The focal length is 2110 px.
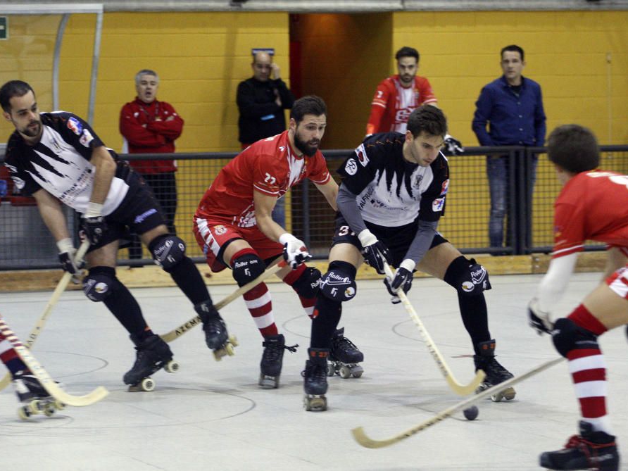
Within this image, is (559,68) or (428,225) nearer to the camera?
(428,225)

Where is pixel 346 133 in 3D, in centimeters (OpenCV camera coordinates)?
(32, -101, 2100)

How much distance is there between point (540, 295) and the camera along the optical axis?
23.7 feet

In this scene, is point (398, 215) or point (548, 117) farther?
point (548, 117)

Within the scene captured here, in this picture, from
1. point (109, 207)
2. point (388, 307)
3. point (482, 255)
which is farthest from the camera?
point (482, 255)

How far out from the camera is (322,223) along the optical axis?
54.7ft

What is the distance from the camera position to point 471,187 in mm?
17197

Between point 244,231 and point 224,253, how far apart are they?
0.34 m

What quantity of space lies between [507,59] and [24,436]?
902cm

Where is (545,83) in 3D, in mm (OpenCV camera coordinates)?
(2169, -1422, 19739)

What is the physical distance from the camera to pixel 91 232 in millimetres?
9857

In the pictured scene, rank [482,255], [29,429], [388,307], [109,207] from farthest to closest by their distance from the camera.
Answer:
[482,255], [388,307], [109,207], [29,429]

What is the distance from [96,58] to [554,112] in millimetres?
4810

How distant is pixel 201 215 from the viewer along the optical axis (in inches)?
420

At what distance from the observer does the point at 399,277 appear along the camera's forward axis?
9139mm

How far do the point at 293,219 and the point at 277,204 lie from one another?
63 cm

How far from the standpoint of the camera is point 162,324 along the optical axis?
1329 centimetres

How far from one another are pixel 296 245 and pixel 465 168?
7628 millimetres

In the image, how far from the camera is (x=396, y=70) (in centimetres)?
1879

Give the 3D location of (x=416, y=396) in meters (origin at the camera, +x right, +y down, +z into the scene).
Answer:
(0.46, 0.73, 9.55)

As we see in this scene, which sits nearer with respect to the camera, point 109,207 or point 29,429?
point 29,429

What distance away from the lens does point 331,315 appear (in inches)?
365

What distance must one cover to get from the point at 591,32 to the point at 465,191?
3358 mm
